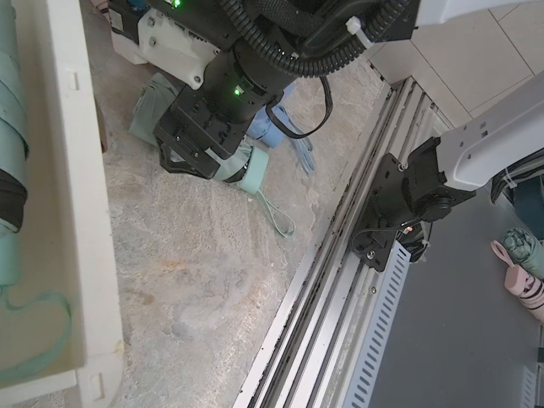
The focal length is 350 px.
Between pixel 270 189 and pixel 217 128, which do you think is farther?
pixel 270 189

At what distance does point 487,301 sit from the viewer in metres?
0.65

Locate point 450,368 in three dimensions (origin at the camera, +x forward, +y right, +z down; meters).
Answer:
(0.543, 0.288, 0.251)

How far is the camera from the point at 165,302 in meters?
0.37

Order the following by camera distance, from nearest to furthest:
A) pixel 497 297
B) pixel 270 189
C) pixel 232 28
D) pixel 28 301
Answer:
pixel 28 301 → pixel 232 28 → pixel 270 189 → pixel 497 297

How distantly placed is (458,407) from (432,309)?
14.6cm

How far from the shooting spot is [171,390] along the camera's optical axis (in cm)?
34.4

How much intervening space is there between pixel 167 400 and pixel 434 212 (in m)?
0.40

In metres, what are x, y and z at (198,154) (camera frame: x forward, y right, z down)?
(0.353, -0.073, -0.044)

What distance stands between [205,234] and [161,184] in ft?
0.23

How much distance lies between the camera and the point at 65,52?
0.17 meters

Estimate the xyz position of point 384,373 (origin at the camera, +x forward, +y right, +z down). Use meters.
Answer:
(0.475, 0.158, 0.224)

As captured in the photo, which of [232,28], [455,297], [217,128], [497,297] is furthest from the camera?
[497,297]

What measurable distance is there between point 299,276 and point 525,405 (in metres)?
0.53

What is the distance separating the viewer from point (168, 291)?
0.37 meters

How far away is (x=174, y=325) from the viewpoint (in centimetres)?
36.4

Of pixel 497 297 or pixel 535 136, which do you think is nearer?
pixel 535 136

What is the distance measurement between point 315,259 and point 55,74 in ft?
1.24

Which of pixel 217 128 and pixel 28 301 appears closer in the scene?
pixel 28 301

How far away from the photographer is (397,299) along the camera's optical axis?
529 mm

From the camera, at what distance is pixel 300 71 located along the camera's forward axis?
238 millimetres

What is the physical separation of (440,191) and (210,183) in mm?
296

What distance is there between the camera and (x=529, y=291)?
26.40 inches
